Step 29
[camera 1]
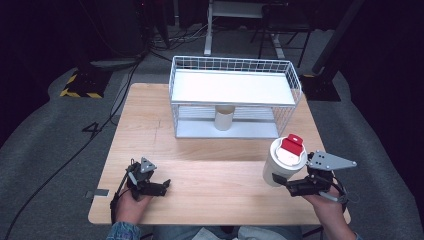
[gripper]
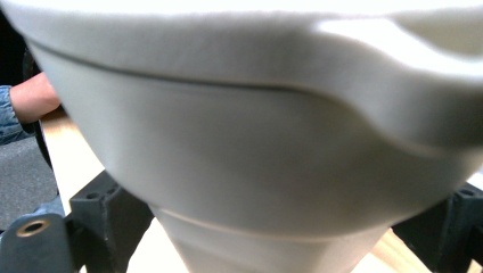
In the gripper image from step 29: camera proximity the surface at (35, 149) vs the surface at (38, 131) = The surface at (38, 131).
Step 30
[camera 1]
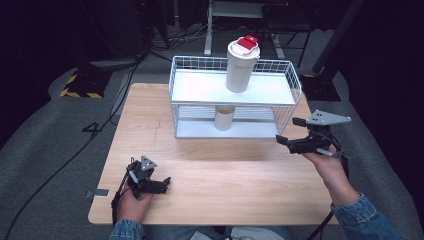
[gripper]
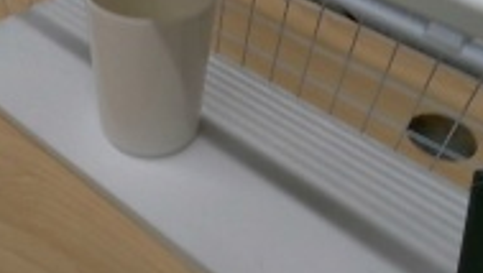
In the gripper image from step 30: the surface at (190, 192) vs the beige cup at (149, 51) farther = The surface at (190, 192).
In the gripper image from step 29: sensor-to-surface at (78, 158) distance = 33.1 cm.
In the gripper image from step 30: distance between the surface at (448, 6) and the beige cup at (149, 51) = 16.5 cm.
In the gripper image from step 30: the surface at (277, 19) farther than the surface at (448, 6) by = 35.3 cm.
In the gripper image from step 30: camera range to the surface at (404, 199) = 34.6 cm.
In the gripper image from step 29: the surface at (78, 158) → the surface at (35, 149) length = 118.1 cm.
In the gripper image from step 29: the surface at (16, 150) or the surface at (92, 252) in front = The surface at (92, 252).
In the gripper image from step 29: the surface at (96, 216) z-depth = 6.6 cm.
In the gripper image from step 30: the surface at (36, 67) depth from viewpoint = 39.5 cm.
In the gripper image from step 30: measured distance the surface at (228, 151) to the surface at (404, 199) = 11.0 cm.
